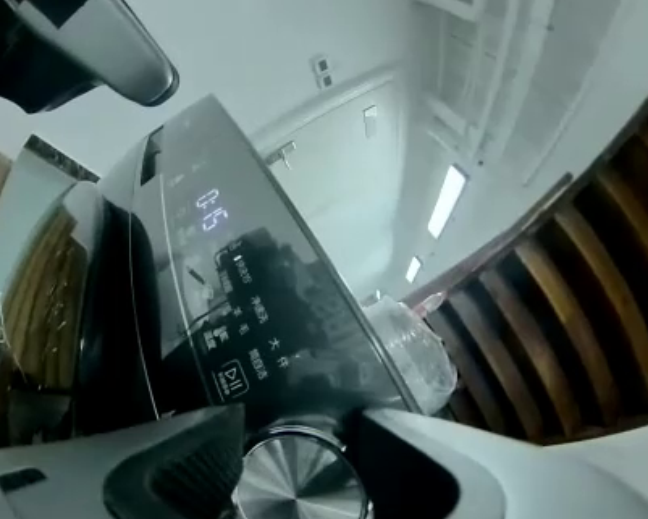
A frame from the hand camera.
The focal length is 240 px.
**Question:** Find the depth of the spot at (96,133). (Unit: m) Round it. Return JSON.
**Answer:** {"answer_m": 0.88}

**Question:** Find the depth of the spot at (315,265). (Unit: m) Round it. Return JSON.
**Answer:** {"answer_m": 0.13}

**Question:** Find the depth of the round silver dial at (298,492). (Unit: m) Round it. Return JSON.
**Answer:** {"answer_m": 0.07}

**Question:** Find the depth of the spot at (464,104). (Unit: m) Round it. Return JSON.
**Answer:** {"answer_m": 1.57}

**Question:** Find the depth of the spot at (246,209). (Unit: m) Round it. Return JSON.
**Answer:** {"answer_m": 0.16}

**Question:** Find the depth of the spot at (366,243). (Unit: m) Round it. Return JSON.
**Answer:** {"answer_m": 3.54}

